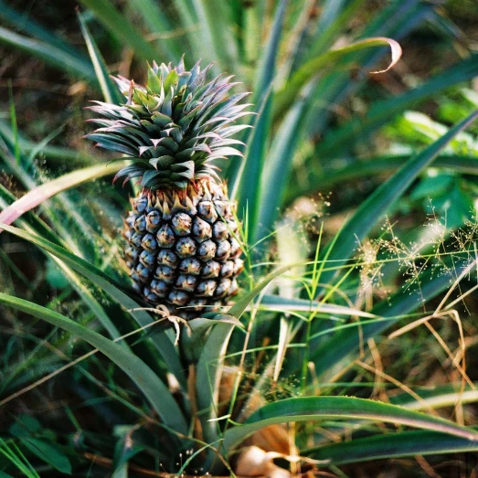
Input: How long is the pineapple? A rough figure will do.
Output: The object referred to as the pineapple is roughly 0.26 m long.
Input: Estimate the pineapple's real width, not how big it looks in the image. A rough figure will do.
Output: Edge to edge, the pineapple spans 0.11 m.
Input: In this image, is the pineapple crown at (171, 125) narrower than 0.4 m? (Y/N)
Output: Y.
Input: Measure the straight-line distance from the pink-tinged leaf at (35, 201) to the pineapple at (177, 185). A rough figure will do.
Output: The direct distance between the pink-tinged leaf at (35, 201) and the pineapple at (177, 185) works out to 0.14 m.
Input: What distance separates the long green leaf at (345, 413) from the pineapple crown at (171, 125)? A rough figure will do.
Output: A string stretched from the long green leaf at (345, 413) to the pineapple crown at (171, 125) would measure 0.33 m.
